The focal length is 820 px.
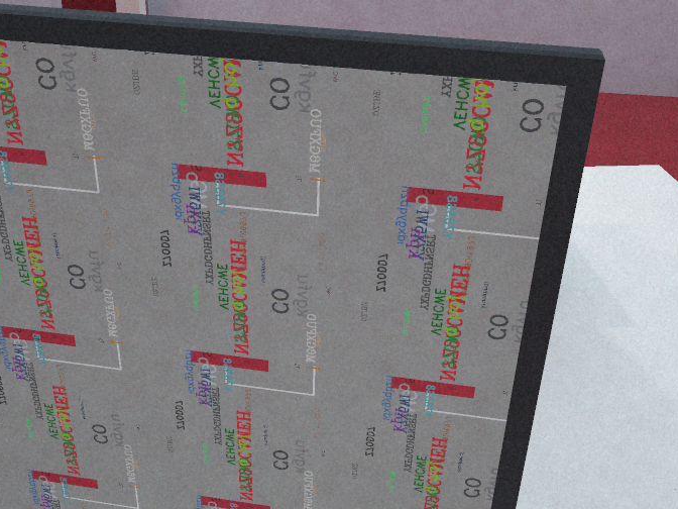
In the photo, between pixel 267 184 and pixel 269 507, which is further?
pixel 269 507

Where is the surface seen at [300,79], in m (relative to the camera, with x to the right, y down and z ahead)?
(-0.011, -0.051, 0.239)

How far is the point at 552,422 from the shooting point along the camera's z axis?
0.769 m

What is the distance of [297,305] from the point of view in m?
0.278

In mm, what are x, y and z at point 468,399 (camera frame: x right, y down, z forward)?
(45, 50, 286)

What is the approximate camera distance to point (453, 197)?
249mm

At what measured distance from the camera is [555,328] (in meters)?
0.901

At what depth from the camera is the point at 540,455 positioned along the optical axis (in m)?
0.731

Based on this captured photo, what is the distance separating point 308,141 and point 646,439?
24.28 inches

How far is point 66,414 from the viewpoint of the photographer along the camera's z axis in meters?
0.322

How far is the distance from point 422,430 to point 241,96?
0.135 meters

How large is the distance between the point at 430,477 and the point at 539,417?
19.57 inches

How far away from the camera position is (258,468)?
31.9 centimetres

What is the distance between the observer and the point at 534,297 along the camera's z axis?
0.262 metres

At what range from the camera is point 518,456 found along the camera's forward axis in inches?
11.66

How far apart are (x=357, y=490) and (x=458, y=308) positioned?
0.093 metres

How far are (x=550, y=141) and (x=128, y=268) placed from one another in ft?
0.476

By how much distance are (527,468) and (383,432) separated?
0.459m

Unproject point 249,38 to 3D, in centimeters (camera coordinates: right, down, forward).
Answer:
(-2.6, -6.2, 23.5)
